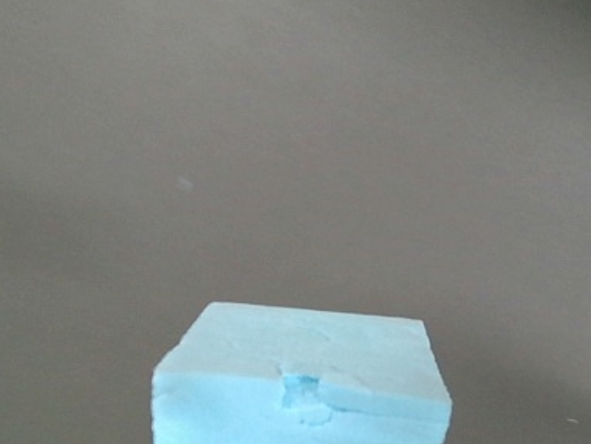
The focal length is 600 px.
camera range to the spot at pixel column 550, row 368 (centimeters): 51
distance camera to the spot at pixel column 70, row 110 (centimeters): 51
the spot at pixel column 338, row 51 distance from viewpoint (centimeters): 48
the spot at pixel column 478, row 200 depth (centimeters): 49
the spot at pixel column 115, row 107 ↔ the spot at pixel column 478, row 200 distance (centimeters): 31
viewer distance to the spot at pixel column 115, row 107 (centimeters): 51
